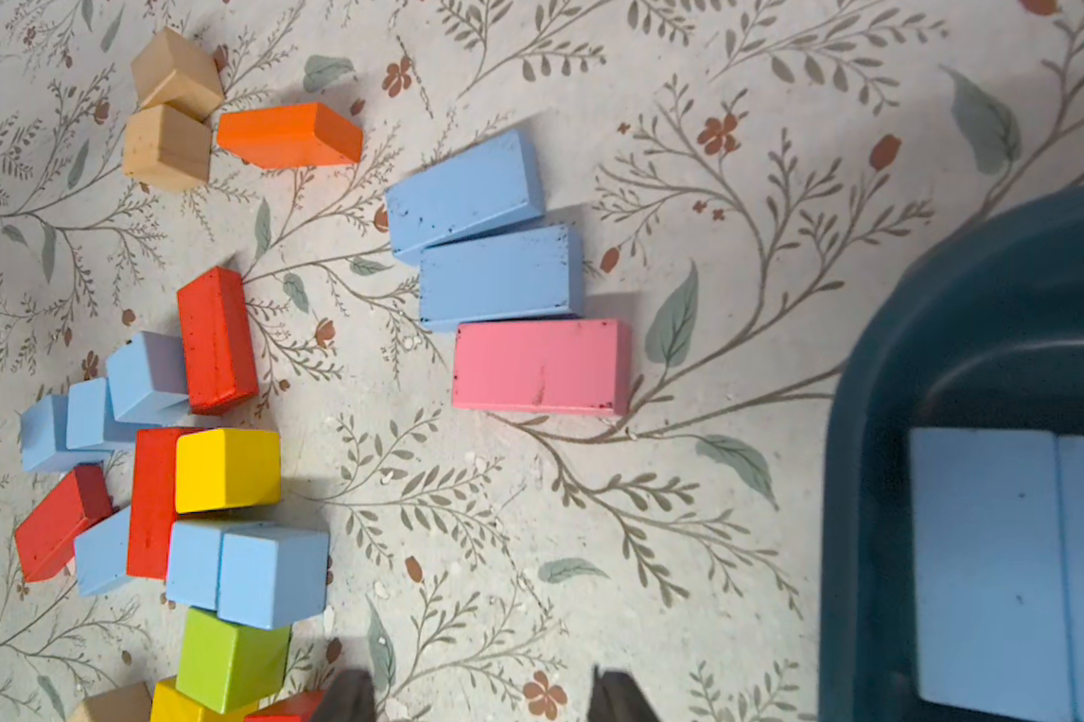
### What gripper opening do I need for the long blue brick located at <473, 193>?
Probably around 3.1 centimetres.

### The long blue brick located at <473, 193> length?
Around 6.2 centimetres long.

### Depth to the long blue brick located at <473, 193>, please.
The depth is 23.6 centimetres.

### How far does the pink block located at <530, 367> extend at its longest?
I make the pink block located at <530, 367> about 6.2 centimetres.

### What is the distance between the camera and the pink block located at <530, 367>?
The camera is 21.5 centimetres from the pink block located at <530, 367>.

